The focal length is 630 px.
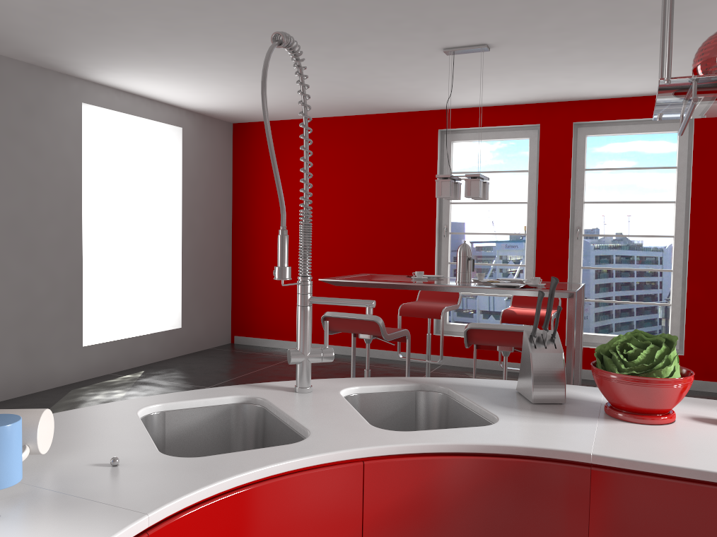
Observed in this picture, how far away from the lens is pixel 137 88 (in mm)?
5668

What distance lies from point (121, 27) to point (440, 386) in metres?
3.37

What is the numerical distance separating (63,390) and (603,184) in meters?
5.09

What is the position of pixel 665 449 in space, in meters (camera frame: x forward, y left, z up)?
(1.28, -0.62, -0.37)

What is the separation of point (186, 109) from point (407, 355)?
4.07 m

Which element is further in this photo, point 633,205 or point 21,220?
point 633,205

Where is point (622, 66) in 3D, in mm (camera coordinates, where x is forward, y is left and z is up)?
(4673, -1968, 1504)

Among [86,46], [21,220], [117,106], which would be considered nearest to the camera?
[86,46]

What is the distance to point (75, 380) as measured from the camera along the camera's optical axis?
5.39 m

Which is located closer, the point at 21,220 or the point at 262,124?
the point at 21,220

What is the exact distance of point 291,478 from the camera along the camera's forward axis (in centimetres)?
118

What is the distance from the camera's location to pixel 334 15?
3687 millimetres

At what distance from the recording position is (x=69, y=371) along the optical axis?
5337 mm

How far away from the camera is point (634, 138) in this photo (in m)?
5.76

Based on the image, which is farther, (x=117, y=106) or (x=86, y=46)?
(x=117, y=106)

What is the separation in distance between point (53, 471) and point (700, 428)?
1353 millimetres

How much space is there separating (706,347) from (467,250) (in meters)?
2.71

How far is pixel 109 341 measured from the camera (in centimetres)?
573

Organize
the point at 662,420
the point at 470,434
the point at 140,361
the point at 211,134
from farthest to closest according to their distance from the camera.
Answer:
the point at 211,134
the point at 140,361
the point at 662,420
the point at 470,434

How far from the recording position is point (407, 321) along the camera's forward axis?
21.6 ft

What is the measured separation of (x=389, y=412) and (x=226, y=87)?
4474 mm

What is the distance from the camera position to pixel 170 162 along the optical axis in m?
6.62

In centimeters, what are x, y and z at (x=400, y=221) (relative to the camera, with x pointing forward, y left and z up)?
(657, -44, 49)
